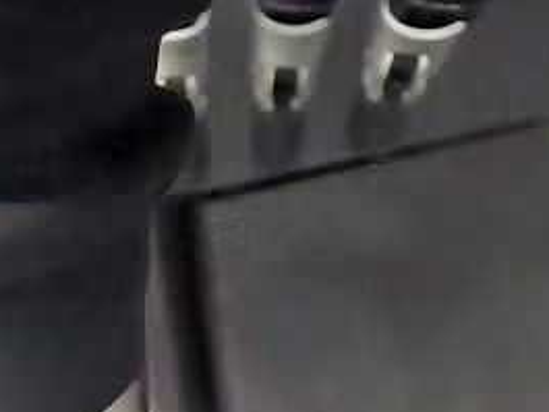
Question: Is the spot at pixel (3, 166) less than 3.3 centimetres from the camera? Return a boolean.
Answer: False

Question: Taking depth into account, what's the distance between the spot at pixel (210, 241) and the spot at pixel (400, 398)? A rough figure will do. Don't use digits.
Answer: Seventeen centimetres.

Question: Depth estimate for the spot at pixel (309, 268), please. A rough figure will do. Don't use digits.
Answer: Thirty-one centimetres.

